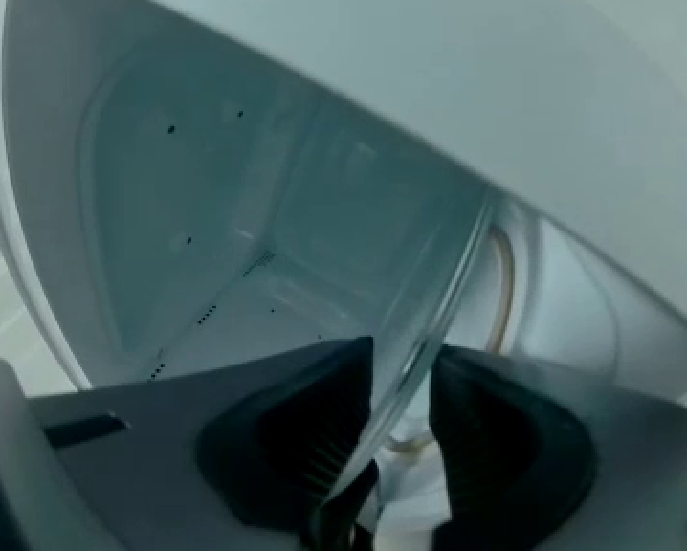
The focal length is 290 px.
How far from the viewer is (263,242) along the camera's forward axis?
0.349m

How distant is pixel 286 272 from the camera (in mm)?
368

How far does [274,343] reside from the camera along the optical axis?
12.43 inches

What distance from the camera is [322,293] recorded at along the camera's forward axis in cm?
37.1

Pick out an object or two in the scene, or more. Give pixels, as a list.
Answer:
- glass turntable plate (441, 280)

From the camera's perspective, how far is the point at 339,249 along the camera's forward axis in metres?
0.336

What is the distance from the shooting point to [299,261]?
370mm
